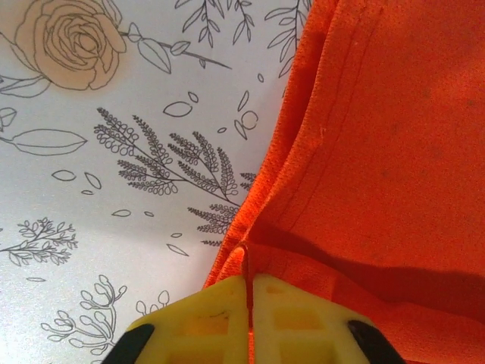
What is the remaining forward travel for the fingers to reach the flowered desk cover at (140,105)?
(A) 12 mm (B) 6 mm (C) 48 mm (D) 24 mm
D
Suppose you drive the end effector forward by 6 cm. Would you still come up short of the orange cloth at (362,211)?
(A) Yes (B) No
B
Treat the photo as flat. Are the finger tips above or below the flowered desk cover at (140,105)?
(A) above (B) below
B
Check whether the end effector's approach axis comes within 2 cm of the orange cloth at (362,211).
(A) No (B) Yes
A
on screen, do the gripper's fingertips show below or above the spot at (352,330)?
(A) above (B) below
A
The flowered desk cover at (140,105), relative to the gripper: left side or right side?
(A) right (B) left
B
